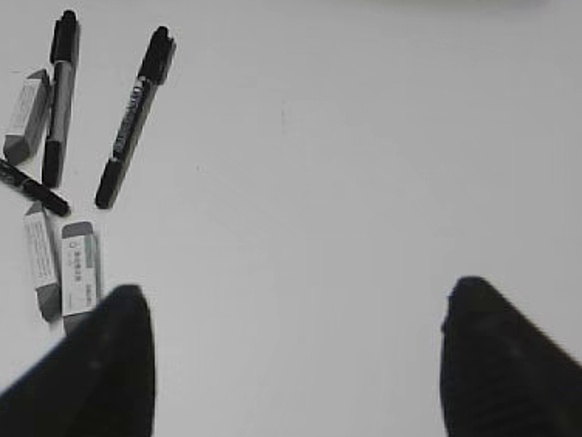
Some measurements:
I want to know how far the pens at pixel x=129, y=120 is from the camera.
approximately 41.8 centimetres
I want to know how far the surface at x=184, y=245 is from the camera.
approximately 38.0 centimetres
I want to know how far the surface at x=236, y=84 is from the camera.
approximately 44.2 centimetres
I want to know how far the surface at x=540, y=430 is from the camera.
approximately 8.1 centimetres
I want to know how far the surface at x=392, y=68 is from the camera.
approximately 44.9 centimetres
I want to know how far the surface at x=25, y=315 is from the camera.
approximately 35.8 centimetres
